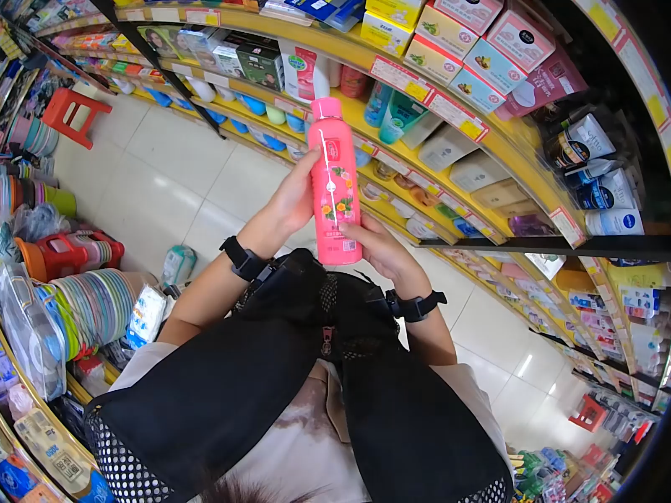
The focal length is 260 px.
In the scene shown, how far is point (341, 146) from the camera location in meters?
0.307

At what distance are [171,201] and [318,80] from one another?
3.819ft

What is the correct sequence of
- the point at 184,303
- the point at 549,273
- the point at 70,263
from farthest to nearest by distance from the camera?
the point at 70,263
the point at 549,273
the point at 184,303

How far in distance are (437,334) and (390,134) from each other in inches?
15.61

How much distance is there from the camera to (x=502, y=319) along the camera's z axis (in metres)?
1.306

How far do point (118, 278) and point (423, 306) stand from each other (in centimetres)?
118.9

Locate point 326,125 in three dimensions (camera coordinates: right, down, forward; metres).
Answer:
(-0.009, -0.163, 0.307)

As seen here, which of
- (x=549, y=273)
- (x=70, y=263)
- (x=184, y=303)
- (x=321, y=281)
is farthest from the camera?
(x=70, y=263)

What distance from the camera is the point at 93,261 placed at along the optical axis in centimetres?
90.7

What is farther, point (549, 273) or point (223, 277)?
point (549, 273)

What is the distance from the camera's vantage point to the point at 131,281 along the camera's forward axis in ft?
3.665

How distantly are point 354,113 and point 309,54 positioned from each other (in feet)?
0.631

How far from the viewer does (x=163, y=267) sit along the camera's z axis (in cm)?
114.5

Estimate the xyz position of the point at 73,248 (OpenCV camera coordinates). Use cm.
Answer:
(-129.0, -1.0, 77.6)

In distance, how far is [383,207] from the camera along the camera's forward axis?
1.137 m

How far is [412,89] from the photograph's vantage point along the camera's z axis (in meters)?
0.301

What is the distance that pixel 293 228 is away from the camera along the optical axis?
12.55 inches

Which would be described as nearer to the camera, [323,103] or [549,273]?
[323,103]

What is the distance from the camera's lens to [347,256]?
12.84 inches

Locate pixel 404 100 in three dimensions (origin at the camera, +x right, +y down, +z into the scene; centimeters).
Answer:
(12.8, -26.3, 38.7)

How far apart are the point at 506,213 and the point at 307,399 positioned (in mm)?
580

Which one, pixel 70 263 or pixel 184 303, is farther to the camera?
pixel 70 263

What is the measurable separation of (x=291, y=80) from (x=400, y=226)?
852mm
